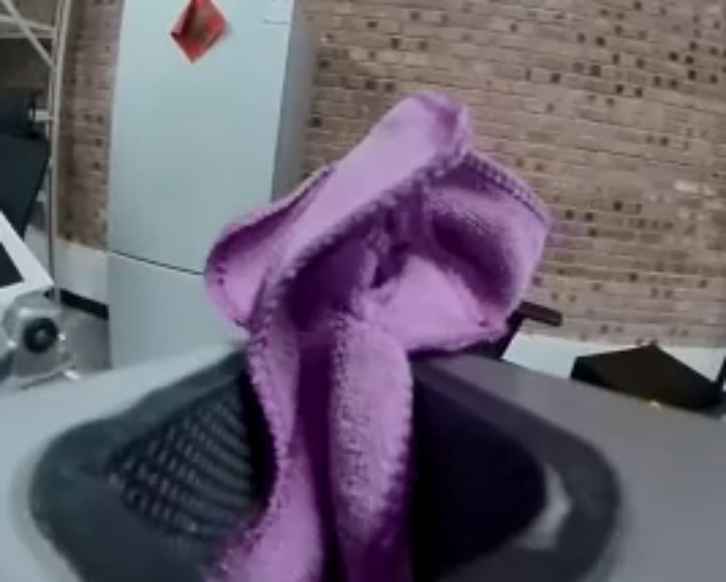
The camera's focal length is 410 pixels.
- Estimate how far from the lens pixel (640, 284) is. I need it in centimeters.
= 162.4
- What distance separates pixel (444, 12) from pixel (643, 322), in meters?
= 1.550
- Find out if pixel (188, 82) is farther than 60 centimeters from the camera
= Yes
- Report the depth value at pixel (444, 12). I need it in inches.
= 49.8
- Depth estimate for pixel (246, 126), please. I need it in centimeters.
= 95.5
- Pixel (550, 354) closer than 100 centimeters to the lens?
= No
